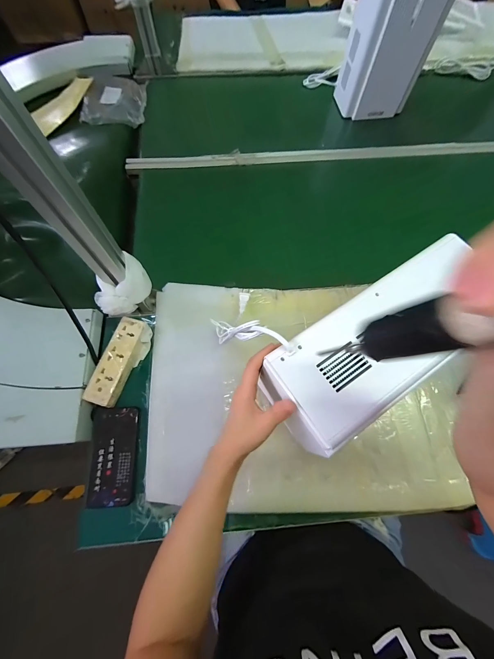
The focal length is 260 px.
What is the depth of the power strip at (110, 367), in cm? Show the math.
Edge pixels: (137, 320), (96, 405)
Actual size parallel to the image plane: about 18.1 cm
Size in the image = sqrt((137 - 96)^2 + (405 - 320)^2) = 94 px
Depth = focal length * actual size / size in the image = 260 * 18.1 / 94 = 50.1 cm
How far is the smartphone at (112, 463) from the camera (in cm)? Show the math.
Edge pixels: (116, 408), (108, 508)
Actual size parallel to the image plane: about 17.4 cm
Size in the image = sqrt((116 - 108)^2 + (508 - 408)^2) = 100 px
Depth = focal length * actual size / size in the image = 260 * 17.4 / 100 = 45.2 cm
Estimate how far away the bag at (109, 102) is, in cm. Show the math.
Edge pixels: (83, 102), (146, 102)
Actual size parallel to the image plane: about 19.8 cm
Size in the image = 146 - 83 = 63 px
Depth = focal length * actual size / size in the image = 260 * 19.8 / 63 = 81.7 cm
